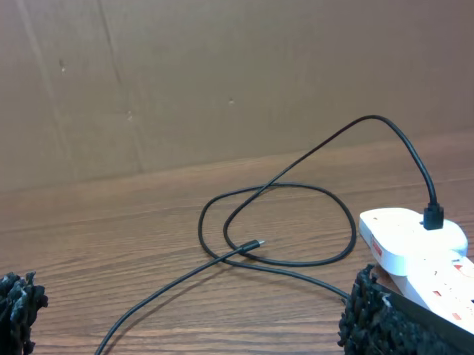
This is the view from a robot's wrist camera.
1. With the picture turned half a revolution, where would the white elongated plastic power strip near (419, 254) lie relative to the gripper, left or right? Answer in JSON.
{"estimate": "left"}
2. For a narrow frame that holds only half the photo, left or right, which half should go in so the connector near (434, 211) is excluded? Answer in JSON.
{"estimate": "left"}
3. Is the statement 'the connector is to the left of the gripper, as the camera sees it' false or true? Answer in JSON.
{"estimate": "false"}
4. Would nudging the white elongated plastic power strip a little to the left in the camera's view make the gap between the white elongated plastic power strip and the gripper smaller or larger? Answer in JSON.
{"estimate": "smaller"}
